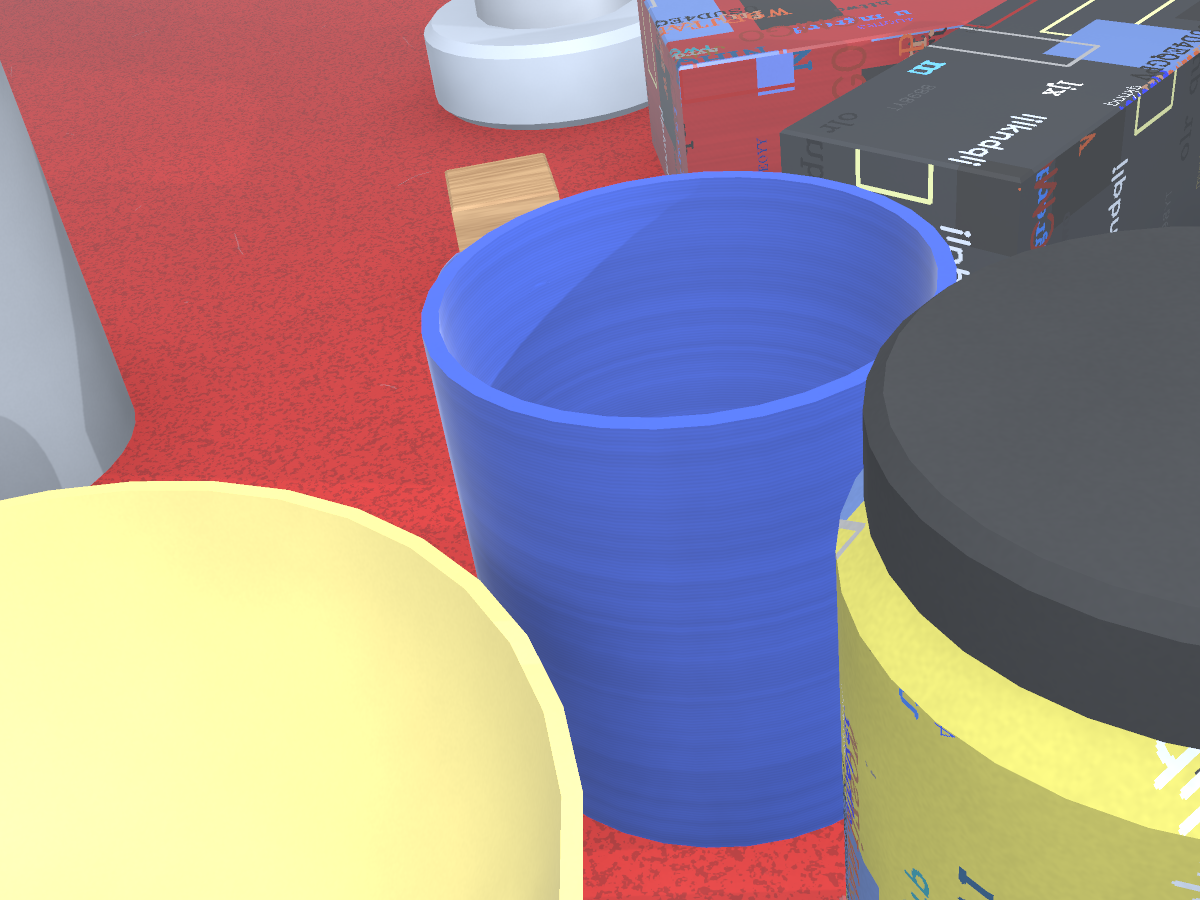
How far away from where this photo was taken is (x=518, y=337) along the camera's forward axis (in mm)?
261

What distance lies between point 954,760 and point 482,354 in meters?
0.15

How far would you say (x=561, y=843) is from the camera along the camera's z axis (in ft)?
0.57

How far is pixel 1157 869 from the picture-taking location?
111 mm

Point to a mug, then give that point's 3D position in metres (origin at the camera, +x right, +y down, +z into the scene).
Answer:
(678, 514), at (0.012, 0.010, 0.197)

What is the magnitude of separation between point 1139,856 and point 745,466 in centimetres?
9.0

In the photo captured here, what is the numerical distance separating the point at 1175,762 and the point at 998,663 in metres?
0.02

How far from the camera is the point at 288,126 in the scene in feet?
1.92

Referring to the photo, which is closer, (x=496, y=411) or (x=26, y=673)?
(x=496, y=411)

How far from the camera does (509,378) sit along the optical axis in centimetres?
26.1

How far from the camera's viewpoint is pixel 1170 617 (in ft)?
0.33

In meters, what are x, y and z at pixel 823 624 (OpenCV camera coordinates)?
(0.036, 0.028, 0.214)

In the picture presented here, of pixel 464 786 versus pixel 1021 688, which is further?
pixel 464 786

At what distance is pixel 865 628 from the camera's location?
132 mm

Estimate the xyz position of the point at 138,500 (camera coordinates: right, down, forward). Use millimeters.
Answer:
(-89, 10, 257)

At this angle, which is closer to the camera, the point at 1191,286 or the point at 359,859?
the point at 1191,286

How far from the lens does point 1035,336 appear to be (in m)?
0.14

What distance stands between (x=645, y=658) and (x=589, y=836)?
1.93 inches
